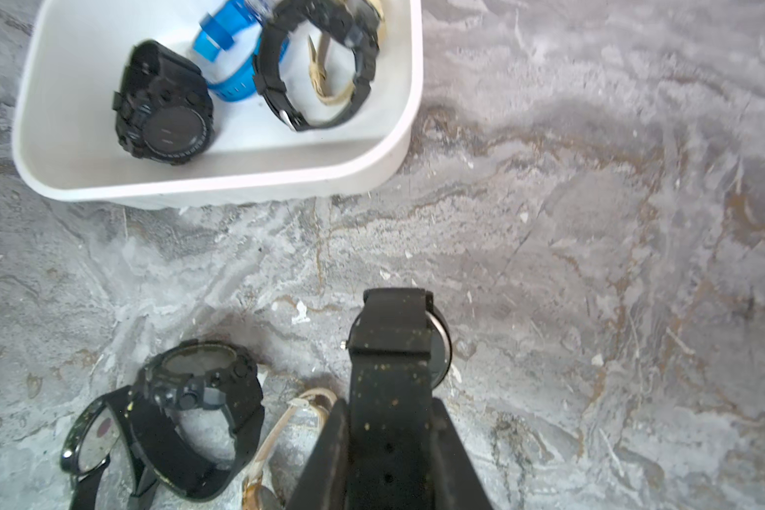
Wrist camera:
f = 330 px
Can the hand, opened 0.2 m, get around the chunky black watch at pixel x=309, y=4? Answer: Yes
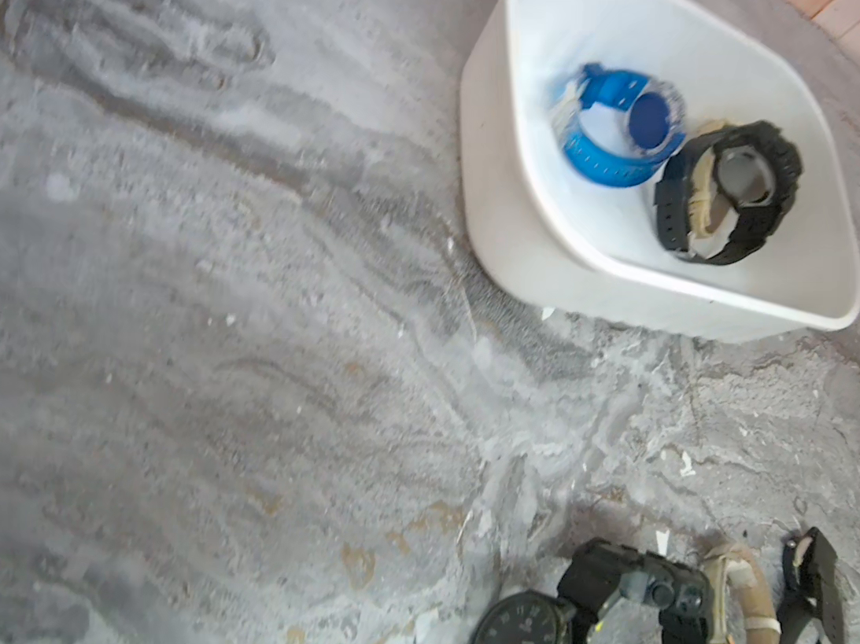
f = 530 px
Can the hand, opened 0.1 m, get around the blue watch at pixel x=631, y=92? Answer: Yes
